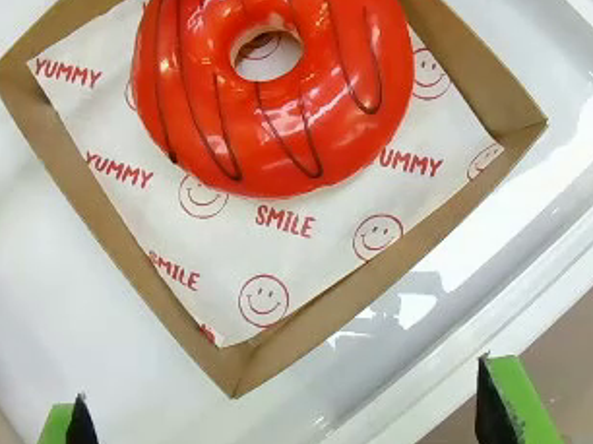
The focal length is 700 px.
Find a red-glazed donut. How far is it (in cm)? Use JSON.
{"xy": [285, 136], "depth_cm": 21.0}
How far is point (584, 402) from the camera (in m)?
0.222
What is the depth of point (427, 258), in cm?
22.9
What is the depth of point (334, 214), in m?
0.239
